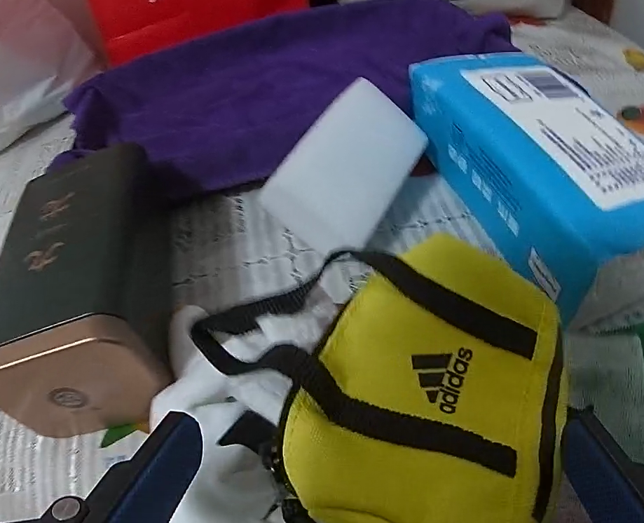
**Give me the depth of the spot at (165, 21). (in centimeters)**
38.4 centimeters

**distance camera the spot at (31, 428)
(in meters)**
0.153 meters

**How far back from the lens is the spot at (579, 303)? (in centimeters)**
14.3 centimeters

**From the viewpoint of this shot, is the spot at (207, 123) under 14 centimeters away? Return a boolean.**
false

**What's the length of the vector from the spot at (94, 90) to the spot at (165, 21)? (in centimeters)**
12.0 centimeters

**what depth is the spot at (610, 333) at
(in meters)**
0.157 meters

